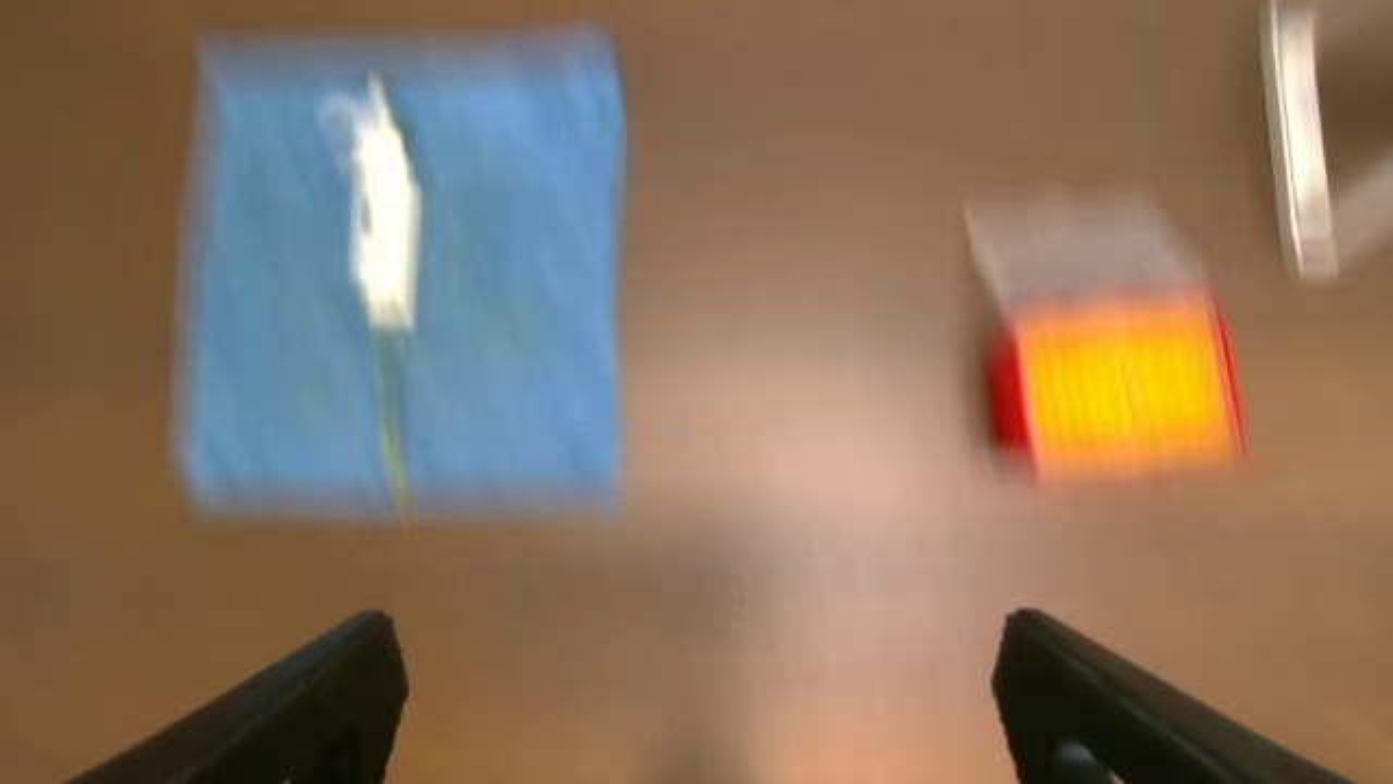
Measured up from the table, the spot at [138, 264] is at 0.0 cm.
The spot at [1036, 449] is 4.8 cm above the table.
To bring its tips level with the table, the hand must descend 38.2 cm.
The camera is 48.3 cm above the table.
